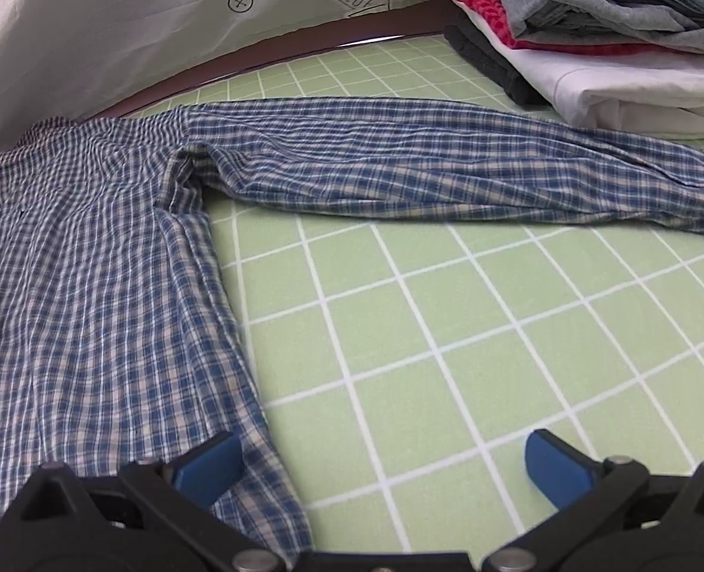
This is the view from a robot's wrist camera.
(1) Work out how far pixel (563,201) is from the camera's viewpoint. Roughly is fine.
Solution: Approx. 8 inches
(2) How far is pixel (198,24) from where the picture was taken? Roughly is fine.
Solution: Approx. 17 inches
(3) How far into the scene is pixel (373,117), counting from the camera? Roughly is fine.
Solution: Approx. 13 inches
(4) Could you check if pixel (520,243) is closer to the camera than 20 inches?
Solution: Yes
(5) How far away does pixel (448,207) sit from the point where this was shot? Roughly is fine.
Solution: Approx. 9 inches
